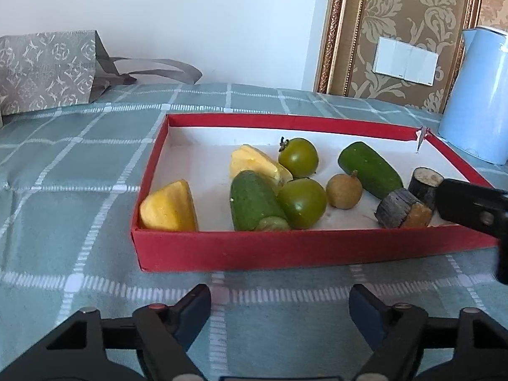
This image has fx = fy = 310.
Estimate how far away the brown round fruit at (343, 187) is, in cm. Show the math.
True size ≈ 2.9 cm
Edges: (341, 173), (348, 208)
Size in the image = sqrt((348 - 341)^2 + (208 - 173)^2) = 36 px
Depth = focal length * true size / size in the image = 310 * 2.9 / 36 = 25.0 cm
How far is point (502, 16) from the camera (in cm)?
62.3
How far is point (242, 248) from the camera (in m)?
0.171
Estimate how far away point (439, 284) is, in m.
0.202
